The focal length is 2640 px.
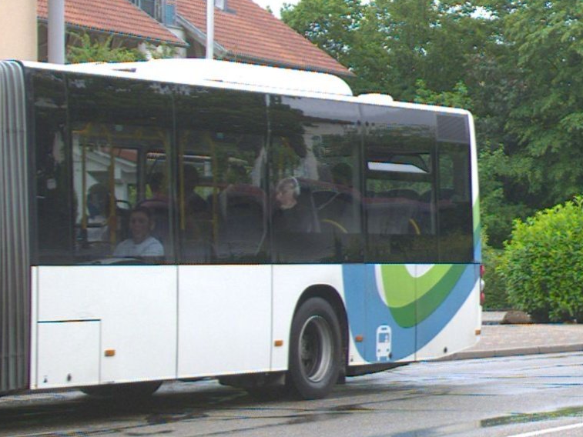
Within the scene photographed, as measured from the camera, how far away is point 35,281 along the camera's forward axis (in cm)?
1977

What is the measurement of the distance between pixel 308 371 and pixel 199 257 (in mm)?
1939

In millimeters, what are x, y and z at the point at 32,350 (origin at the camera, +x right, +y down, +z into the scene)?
(-1926, 977, 19796)

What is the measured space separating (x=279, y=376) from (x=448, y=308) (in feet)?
8.39

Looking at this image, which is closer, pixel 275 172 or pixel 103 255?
pixel 103 255

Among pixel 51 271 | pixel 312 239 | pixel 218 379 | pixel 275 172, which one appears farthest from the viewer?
pixel 275 172

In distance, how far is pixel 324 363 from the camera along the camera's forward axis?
76.5ft

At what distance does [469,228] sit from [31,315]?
7.08m

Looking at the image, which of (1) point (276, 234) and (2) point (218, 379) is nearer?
(2) point (218, 379)

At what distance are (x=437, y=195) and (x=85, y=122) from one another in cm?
696

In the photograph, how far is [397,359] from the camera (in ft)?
80.1

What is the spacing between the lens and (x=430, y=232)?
2539cm

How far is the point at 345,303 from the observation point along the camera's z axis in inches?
939

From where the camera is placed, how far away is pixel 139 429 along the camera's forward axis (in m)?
20.4

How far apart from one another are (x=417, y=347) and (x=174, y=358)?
4010 millimetres

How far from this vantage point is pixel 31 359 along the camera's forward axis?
19735 millimetres

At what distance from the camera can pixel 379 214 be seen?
81.2ft

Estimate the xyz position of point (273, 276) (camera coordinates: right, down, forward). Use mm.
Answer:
(-152, 494, 22581)

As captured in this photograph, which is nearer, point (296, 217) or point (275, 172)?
point (296, 217)

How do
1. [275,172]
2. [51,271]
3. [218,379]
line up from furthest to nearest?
1. [275,172]
2. [218,379]
3. [51,271]

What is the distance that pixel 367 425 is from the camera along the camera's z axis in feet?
66.1

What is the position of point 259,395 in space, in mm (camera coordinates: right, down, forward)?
(-298, 1644, 24654)

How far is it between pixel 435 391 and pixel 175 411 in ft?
12.2
